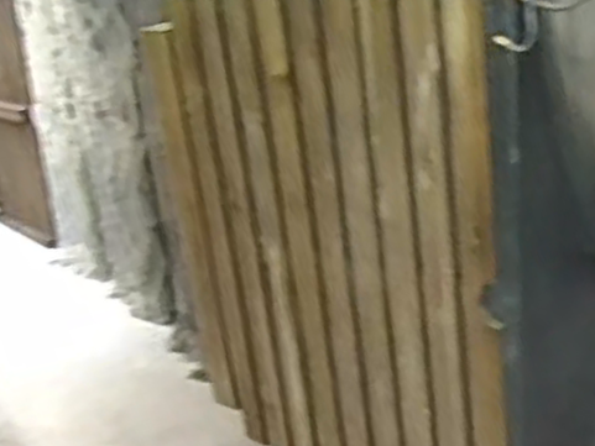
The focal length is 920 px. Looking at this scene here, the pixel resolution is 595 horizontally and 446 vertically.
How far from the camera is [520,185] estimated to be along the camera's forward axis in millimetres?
2157

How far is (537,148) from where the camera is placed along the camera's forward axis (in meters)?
2.111

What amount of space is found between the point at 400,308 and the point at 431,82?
0.315m

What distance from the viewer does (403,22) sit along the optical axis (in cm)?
106.3

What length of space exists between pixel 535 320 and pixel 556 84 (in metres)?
0.615

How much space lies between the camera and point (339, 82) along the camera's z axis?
1.166 metres

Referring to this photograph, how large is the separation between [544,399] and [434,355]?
1.284 m

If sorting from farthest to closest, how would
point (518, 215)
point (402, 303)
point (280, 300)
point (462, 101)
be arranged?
point (518, 215)
point (280, 300)
point (402, 303)
point (462, 101)

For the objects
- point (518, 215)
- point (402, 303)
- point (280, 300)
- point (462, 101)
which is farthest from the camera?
point (518, 215)

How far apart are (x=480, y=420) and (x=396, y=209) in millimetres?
299

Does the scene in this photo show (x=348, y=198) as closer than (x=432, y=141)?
No

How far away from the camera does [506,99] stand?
2.057m

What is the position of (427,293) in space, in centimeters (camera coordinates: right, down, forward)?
(16.8, 9.1, 117.8)

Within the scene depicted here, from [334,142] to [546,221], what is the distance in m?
1.143

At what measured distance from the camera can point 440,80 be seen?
1055mm

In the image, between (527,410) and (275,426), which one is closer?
(275,426)

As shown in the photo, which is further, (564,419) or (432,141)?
(564,419)

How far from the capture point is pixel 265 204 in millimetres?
1369

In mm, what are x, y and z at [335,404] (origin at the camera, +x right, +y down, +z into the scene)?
(59, 278, 1397)

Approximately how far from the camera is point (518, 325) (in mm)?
2297

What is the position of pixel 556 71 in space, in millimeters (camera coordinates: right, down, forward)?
(573, -337, 2029)

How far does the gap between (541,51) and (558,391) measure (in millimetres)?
896

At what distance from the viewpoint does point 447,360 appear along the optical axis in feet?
3.918
